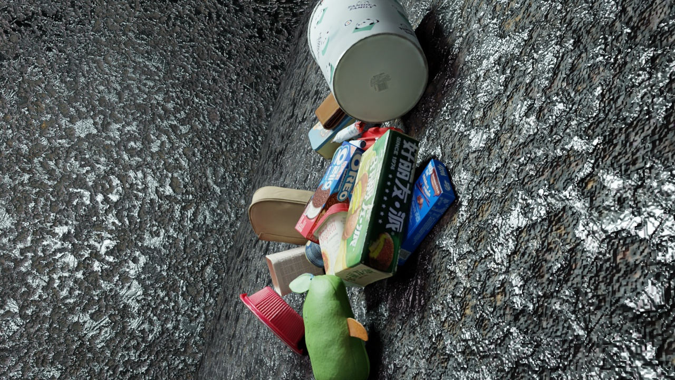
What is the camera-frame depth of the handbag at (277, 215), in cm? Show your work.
Opposite edges: (249, 207), (302, 213)
Real span parallel to the image plane ≈ 13.2 cm
Span in the image = √((302 - 249)² + (213 - 207)²) = 53 px
Focal length ≈ 480 px
Distance from the camera = focal length · real span / span in the image = 480 · 13.2 / 53 = 119.5 cm
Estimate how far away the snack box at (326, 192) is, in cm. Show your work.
Opposite edges: (358, 146), (307, 240)
Real span parallel to the image plane ≈ 21.1 cm
Span in the image = √((358 - 307)² + (240 - 146)²) = 107 px
Distance from the camera = focal length · real span / span in the image = 480 · 21.1 / 107 = 94.7 cm
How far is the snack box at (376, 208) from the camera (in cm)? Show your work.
Opposite edges: (398, 131), (360, 286)
Real span parallel to the image plane ≈ 26.2 cm
Span in the image = √((398 - 360)² + (286 - 131)²) = 160 px
Distance from the camera = focal length · real span / span in the image = 480 · 26.2 / 160 = 78.6 cm
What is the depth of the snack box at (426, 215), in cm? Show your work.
Opposite edges: (451, 185), (398, 263)
Real span parallel to the image plane ≈ 14.9 cm
Span in the image = √((451 - 398)² + (263 - 185)²) = 94 px
Distance from the camera = focal length · real span / span in the image = 480 · 14.9 / 94 = 76.1 cm
